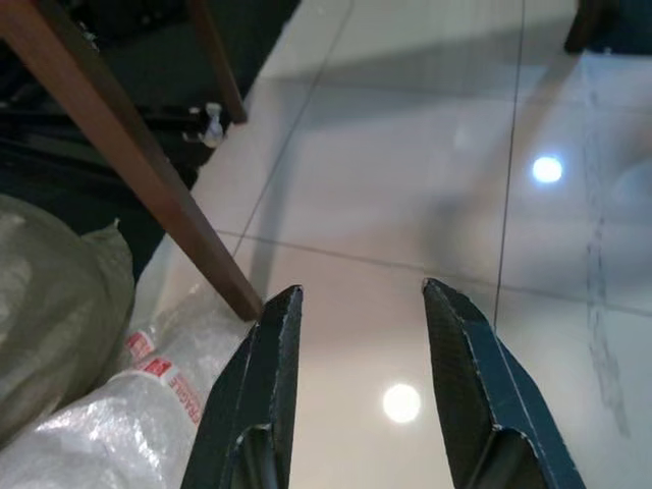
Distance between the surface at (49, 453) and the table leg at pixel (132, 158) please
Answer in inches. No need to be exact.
That's roughly 13in.

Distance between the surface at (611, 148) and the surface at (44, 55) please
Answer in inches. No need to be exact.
That's roughly 40in.

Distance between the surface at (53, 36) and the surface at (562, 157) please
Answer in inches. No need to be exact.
That's roughly 37in.

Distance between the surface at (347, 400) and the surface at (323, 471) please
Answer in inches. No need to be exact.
That's roughly 4in.

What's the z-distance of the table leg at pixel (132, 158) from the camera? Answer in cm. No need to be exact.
Approximately 42cm.

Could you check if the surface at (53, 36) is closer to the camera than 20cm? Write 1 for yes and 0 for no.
0

